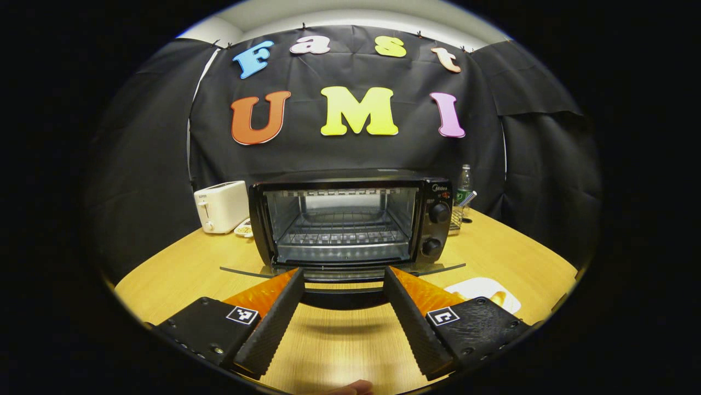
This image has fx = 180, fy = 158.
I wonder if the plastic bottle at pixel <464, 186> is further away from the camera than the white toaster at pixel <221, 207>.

Yes.

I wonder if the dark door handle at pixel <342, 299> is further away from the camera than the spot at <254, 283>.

No.

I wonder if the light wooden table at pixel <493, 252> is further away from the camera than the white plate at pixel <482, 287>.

Yes.

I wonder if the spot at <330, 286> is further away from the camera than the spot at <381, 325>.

Yes.

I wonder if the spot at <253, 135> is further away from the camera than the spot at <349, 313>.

Yes.

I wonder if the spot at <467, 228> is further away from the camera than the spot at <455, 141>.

No.

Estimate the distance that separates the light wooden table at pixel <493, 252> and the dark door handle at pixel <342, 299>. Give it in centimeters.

41.4 cm.

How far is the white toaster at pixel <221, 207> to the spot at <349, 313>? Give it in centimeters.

52.7 cm.

